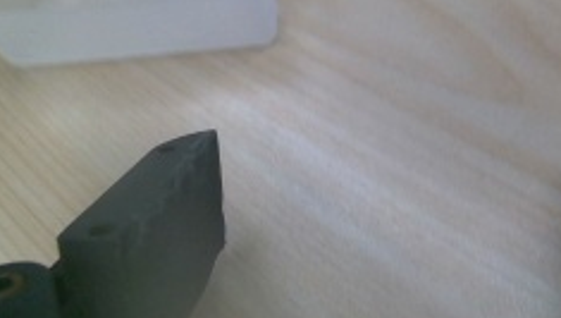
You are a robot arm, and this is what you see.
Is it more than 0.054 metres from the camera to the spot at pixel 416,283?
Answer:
yes
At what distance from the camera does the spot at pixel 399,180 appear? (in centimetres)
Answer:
11.3 centimetres
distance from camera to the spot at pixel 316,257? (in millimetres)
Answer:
109 millimetres
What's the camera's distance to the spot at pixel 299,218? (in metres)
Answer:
0.114 metres
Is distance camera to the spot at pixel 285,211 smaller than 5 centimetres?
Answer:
no
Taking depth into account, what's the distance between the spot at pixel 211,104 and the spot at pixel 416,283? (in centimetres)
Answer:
6.5 centimetres
